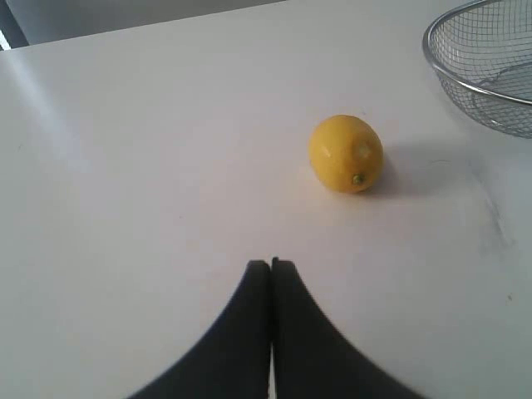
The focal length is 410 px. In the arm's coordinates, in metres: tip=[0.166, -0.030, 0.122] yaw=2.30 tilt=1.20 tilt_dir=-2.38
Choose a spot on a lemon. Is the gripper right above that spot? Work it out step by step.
Lemon: at (347, 153)
Where the gripper would land: below the image
Gap right in the image: about 0.048 m
Gap up in the image: about 0.156 m
Image right, in the arm's axes = (cos(yaw), sin(yaw)) = (cos(2.30), sin(2.30)) = (-0.666, 0.746)
Image up, in the arm's axes = (-sin(yaw), cos(yaw)) = (-0.746, -0.666)
Move = gap right * image right + gap up * image up = 0.048 * (-0.666, 0.746) + 0.156 * (-0.746, -0.666) = (-0.148, -0.068) m
Goal = tip + move = (0.166, -0.030) + (-0.148, -0.068) = (0.018, -0.098) m
Distance to move = sqrt((-0.148)^2 + (-0.068)^2) = 0.163 m
Lined up (within 0.02 m)? 0.163 >= 0.02, so no
